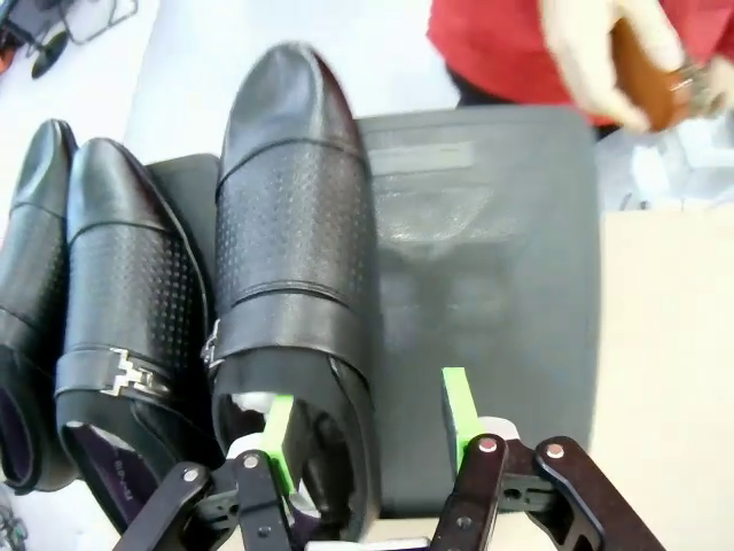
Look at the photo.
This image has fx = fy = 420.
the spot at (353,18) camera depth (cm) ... 145.2
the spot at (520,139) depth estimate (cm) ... 21.4
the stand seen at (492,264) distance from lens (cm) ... 22.7
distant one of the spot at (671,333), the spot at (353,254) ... spot at (671,333)
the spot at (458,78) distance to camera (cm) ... 51.4
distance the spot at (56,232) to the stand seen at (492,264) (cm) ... 27.9
